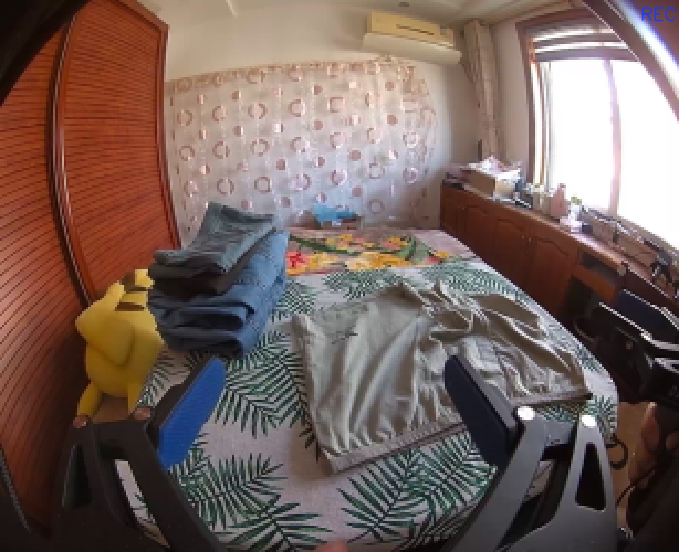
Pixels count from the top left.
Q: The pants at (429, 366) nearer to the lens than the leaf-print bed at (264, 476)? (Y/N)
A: N
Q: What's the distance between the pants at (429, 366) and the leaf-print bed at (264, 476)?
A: 0.215m
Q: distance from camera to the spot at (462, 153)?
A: 1.902m
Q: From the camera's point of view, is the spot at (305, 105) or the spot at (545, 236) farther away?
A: The spot at (305, 105)
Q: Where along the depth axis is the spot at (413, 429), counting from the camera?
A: 0.219m
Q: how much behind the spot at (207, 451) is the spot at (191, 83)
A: 1.181m
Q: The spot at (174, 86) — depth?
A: 1.352m
